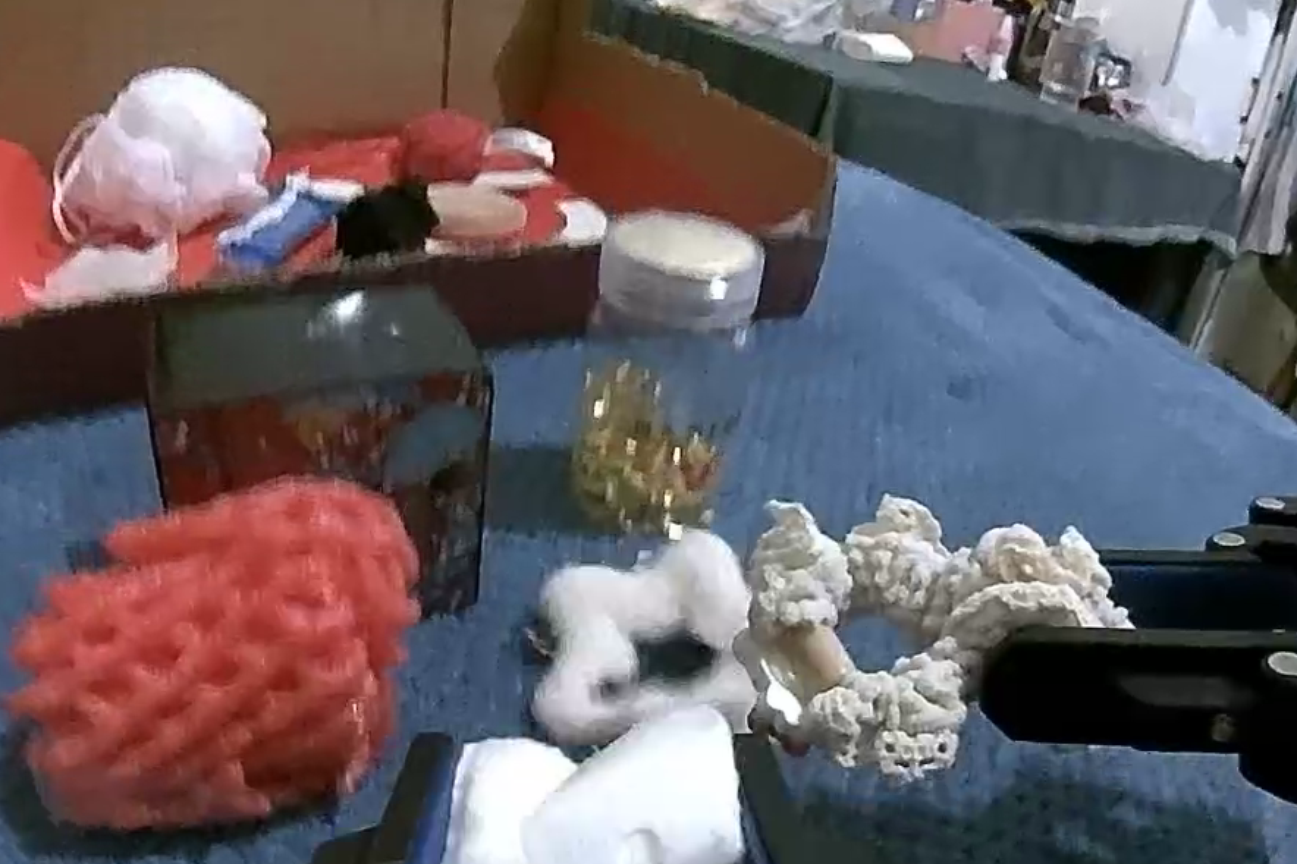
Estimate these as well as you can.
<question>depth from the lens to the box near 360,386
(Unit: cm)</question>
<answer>16.5</answer>
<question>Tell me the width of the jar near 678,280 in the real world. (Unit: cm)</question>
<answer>4.0</answer>
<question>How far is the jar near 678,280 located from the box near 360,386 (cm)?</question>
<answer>7.9</answer>
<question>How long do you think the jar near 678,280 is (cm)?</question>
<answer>8.3</answer>
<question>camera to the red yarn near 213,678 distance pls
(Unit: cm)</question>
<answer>13.7</answer>
